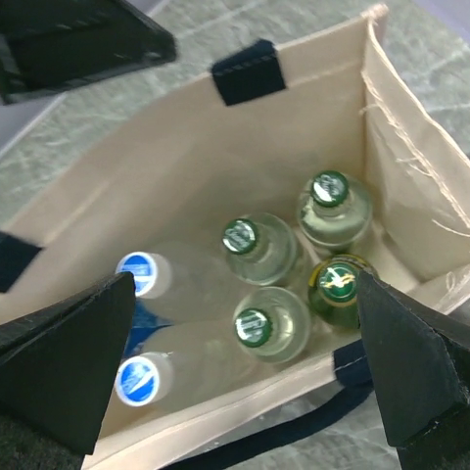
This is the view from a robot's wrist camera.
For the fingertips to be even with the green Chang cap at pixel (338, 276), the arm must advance 0.055 metres.
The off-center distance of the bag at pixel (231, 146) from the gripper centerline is 0.014 metres left.
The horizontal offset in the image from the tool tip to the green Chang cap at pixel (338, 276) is 0.057 metres right.
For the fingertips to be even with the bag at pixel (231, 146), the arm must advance 0.138 metres.
